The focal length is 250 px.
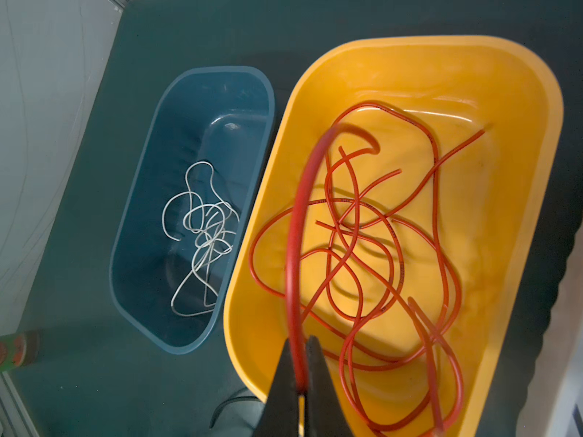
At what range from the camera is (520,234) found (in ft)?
0.38

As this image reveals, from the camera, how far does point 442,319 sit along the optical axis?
173 mm

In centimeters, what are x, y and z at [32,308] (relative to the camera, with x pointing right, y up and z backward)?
(-48.6, -15.7, -49.0)

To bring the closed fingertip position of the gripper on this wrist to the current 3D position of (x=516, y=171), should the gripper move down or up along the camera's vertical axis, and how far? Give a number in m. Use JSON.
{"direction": "up", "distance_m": 0.073}

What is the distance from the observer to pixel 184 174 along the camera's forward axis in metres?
0.32

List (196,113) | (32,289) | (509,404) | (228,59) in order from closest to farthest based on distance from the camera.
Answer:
(509,404), (196,113), (228,59), (32,289)

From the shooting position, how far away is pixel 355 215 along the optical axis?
0.21 m

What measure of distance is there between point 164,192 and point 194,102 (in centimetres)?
10.7

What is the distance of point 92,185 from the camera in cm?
45.8

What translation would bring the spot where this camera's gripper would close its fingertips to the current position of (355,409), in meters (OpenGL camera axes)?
(0.039, -0.071, -0.068)

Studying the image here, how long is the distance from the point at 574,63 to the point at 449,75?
9.4 cm

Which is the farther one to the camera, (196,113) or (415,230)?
(196,113)

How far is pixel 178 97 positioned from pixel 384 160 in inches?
9.25

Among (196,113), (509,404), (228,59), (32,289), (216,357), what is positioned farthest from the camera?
(32,289)

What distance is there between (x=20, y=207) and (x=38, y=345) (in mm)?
240

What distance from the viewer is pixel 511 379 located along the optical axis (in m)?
0.16

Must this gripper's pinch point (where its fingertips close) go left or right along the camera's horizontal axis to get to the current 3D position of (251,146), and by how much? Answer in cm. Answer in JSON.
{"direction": "left", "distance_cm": 4.8}

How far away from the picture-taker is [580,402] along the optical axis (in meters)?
0.14

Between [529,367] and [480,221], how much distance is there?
3.58 inches

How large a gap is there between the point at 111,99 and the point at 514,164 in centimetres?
61.2

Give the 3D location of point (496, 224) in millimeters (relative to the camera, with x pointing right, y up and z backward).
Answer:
(127, -3, -146)

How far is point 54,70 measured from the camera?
0.47 metres

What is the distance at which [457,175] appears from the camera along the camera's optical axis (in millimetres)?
183

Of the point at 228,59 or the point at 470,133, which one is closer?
the point at 470,133

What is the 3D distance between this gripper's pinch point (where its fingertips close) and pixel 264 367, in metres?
0.11

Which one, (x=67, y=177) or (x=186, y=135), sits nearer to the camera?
(x=186, y=135)

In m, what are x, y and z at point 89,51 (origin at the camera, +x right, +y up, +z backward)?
(-0.408, 0.317, -0.505)
